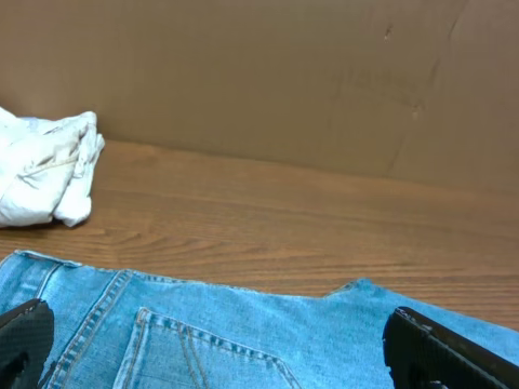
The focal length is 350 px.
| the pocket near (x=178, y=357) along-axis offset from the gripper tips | 4.2 inches |
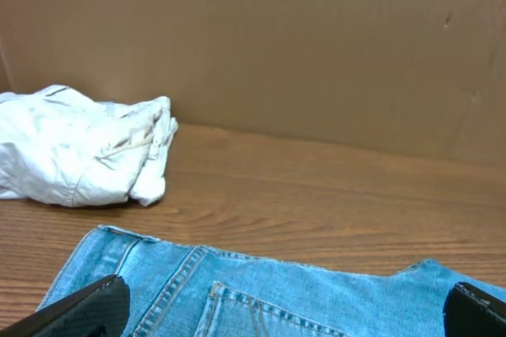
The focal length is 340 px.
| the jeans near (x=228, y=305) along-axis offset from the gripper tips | 5.0 inches |
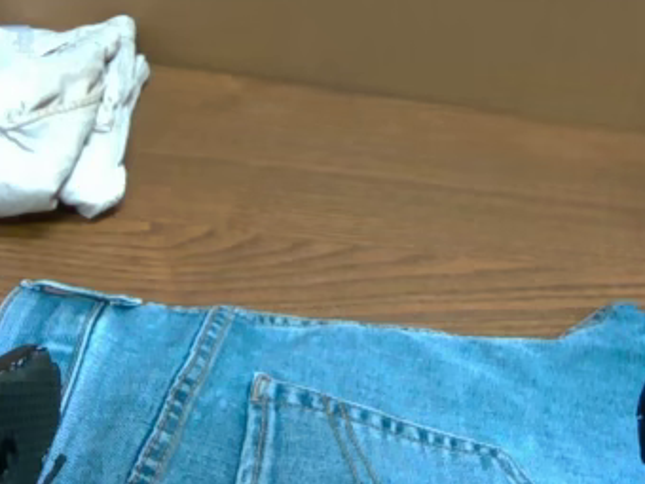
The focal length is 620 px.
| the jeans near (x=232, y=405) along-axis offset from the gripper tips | 4.9 inches |
